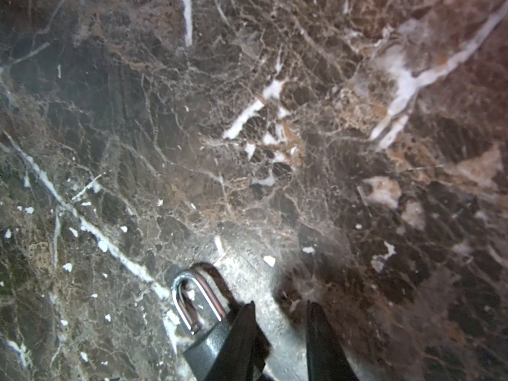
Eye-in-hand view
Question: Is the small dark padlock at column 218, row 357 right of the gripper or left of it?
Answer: Left.

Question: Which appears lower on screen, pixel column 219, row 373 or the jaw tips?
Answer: Pixel column 219, row 373.

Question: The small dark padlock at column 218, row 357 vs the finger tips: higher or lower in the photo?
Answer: Lower.

